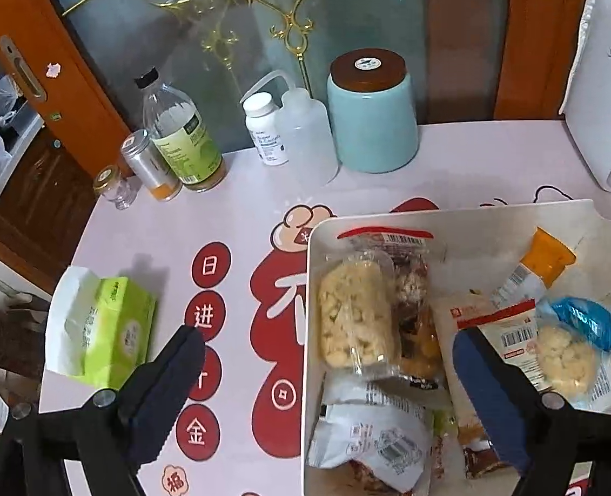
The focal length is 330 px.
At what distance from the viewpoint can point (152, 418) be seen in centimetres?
7.5

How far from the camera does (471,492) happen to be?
0.180m

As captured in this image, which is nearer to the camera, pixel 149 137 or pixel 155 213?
pixel 149 137

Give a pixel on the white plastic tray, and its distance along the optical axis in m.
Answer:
(457, 220), 0.278 m

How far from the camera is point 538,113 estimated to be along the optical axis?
0.423m

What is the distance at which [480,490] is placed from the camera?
0.593ft

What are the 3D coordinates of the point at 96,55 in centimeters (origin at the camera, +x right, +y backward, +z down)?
(-31.9, -36.3, -28.3)

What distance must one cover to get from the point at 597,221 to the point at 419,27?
1.110 ft

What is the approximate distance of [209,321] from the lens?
0.367 m

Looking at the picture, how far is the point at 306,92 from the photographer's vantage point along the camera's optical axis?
342mm

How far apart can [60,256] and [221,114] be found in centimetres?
108.2

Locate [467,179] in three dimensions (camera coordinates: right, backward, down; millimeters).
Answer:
(208, -386, -88)

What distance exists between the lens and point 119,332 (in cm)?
31.8

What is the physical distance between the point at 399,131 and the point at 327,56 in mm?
155

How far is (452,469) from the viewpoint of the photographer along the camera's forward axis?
0.223m

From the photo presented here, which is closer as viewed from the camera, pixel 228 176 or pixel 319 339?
pixel 319 339

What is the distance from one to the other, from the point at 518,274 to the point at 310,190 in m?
0.274

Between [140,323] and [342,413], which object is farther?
[140,323]
